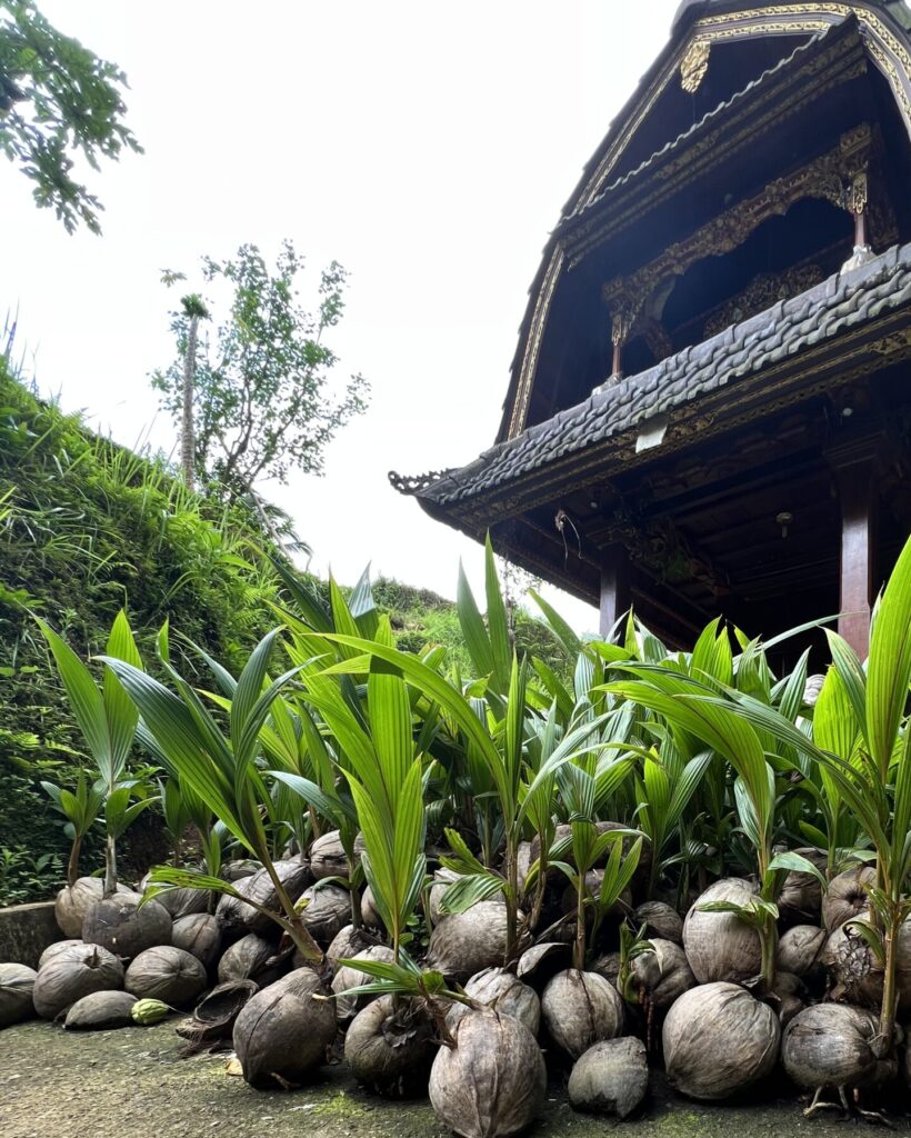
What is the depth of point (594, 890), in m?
1.16
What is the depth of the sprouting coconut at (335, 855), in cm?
143.3
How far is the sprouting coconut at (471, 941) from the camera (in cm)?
108.0
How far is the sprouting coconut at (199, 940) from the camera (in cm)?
149.2
